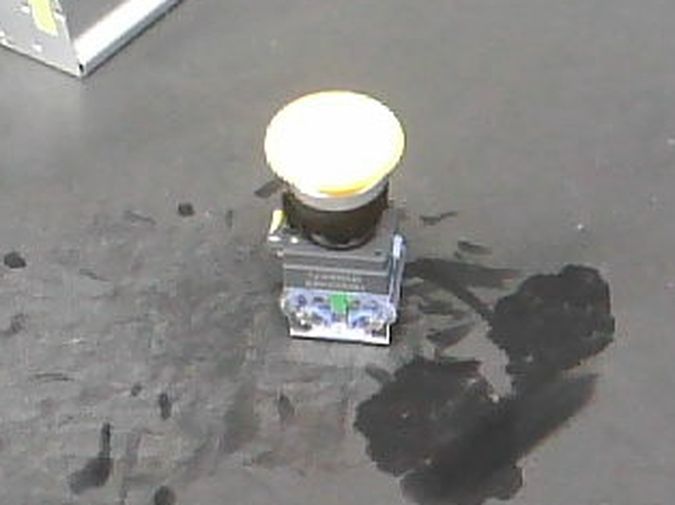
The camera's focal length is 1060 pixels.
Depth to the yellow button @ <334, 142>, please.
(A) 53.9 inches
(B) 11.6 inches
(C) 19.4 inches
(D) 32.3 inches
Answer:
B
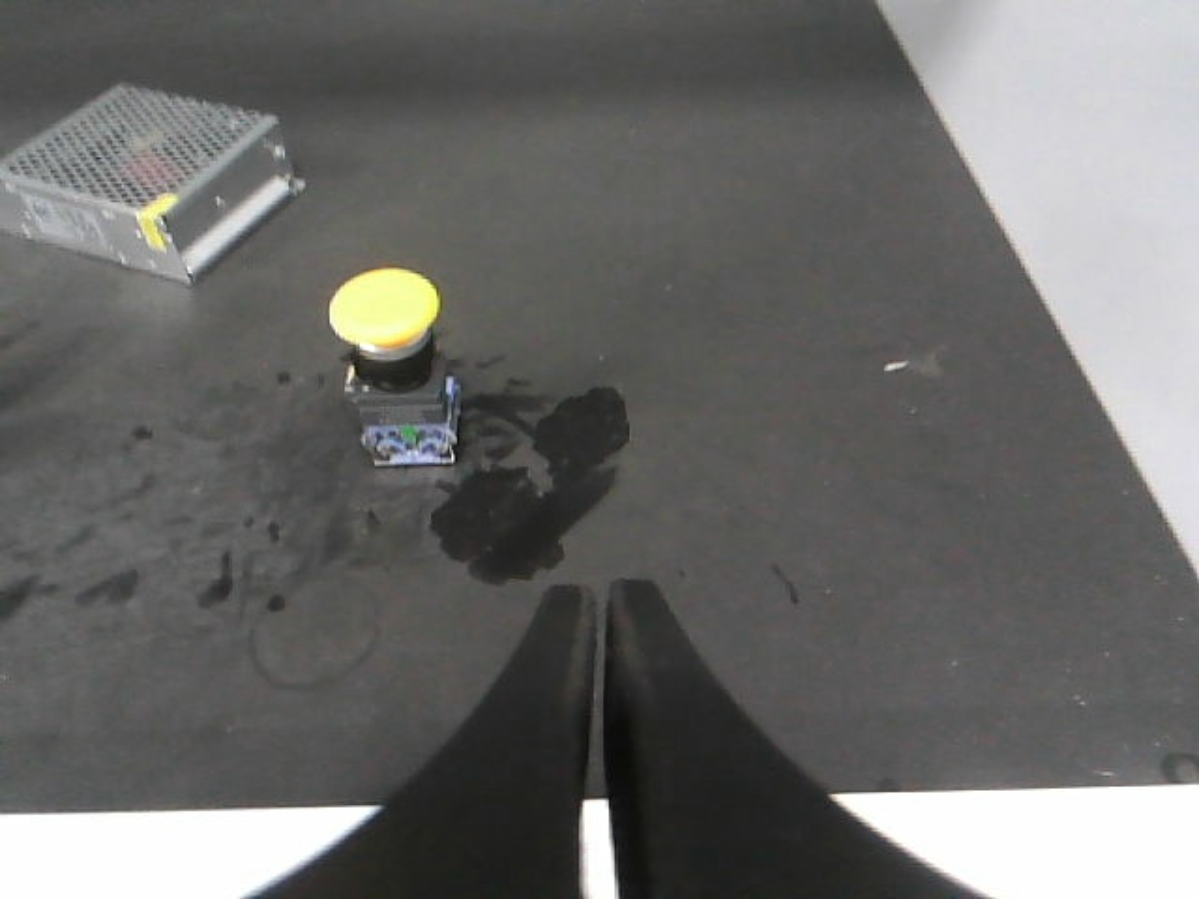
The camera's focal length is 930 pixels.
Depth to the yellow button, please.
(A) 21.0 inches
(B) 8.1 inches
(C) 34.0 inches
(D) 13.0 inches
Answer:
D
